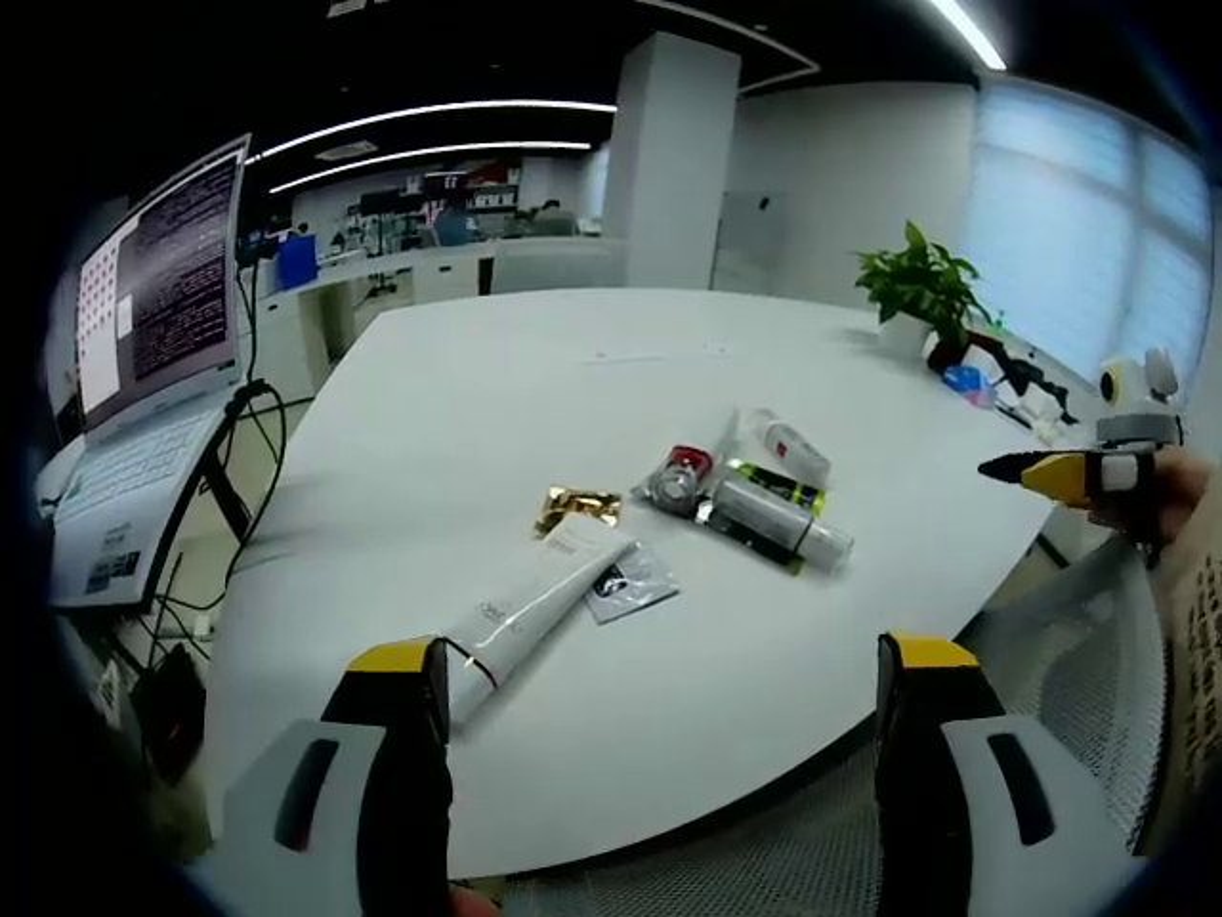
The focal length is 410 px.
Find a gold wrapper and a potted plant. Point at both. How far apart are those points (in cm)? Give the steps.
Gold wrapper: at (600, 505), depth ≈ 34.3 cm
Potted plant: at (919, 287), depth ≈ 76.0 cm
Offset across the image ≈ 85.3 cm
Depth offset = 76.0 - 34.3 = 41.7 cm
Total distance = sqrt(offset across the image^2 + depth offset^2) = sqrt(85.3^2 + 41.7^2) = 94.9 cm
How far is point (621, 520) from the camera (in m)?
0.332
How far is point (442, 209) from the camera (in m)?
3.574
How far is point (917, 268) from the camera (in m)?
0.786
